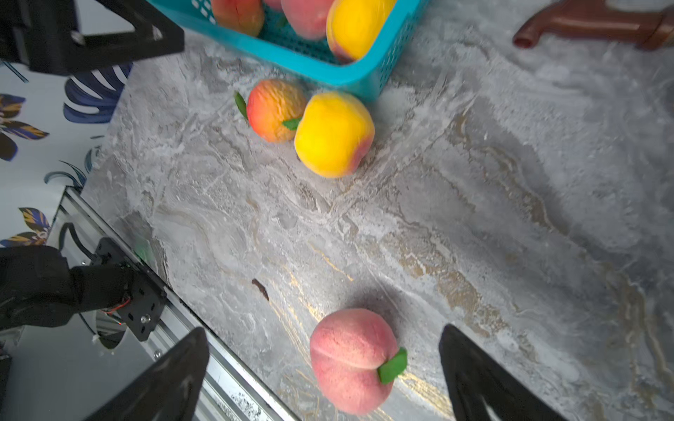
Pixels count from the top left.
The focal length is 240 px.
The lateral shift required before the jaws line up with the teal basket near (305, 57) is 1.9 cm to the left.
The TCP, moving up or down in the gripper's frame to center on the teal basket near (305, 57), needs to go 10.3 cm up.
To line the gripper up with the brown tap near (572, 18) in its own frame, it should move 20.5 cm to the right and 13.1 cm up.
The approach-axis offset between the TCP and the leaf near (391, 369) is 4.0 cm.
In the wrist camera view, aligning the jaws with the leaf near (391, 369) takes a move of 4.6 cm to the right and 8.4 cm down.
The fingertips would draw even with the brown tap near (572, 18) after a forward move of 18.2 cm.
